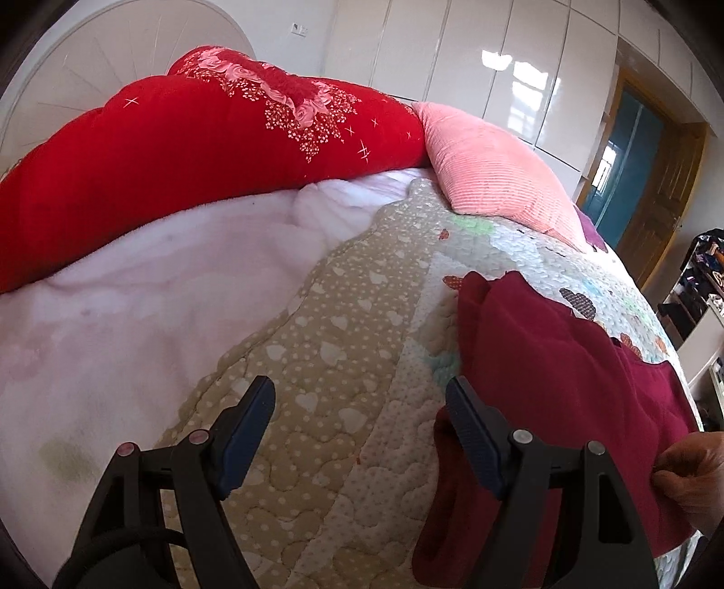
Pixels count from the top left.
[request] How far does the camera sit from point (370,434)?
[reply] Approximately 14.0 cm.
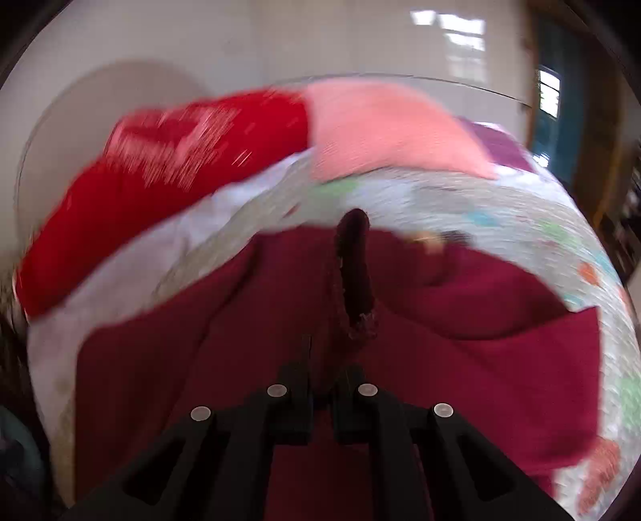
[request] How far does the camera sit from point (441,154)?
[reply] Approximately 43.5 cm.
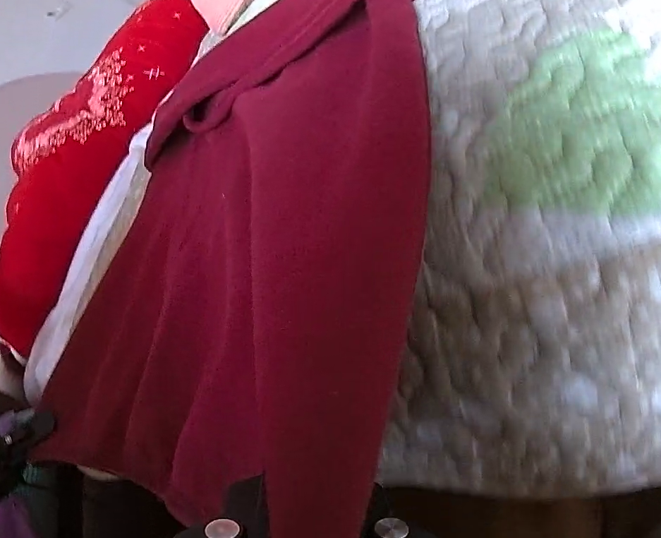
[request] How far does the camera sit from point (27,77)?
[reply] Approximately 150.3 cm.
